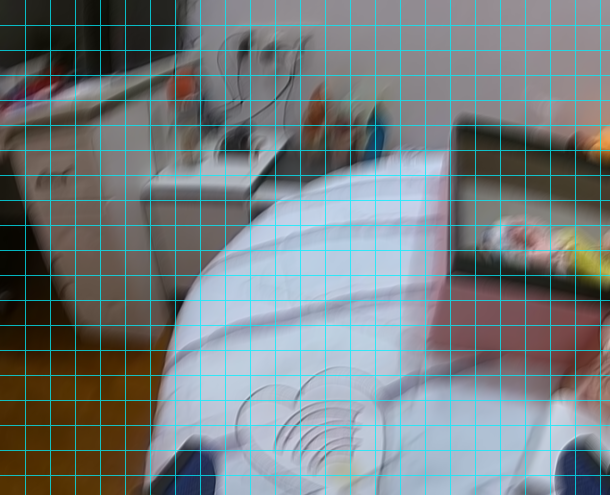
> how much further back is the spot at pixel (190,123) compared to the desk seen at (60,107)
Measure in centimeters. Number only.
27.5
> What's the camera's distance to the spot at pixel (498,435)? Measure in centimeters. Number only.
15.2
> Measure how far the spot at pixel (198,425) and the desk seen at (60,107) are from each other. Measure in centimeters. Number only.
89.5
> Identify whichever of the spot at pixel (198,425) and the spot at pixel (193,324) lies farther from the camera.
spot at pixel (193,324)
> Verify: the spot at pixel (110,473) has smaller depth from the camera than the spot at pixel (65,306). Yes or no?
Yes.
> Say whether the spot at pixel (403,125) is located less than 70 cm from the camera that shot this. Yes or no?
No.
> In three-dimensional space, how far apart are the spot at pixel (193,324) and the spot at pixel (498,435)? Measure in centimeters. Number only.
16.6
